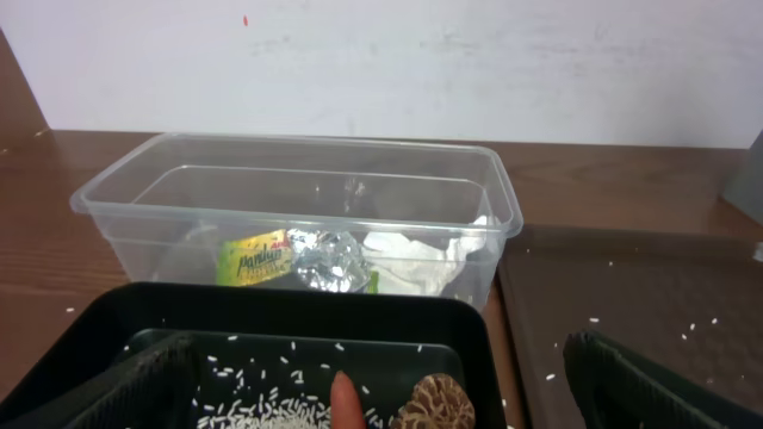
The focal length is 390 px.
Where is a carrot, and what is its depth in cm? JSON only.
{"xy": [346, 403], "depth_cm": 23.1}
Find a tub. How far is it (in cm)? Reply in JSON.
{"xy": [298, 204], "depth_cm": 39.8}
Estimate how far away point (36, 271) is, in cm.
34.9
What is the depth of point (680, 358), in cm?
28.3
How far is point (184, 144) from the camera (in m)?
0.371
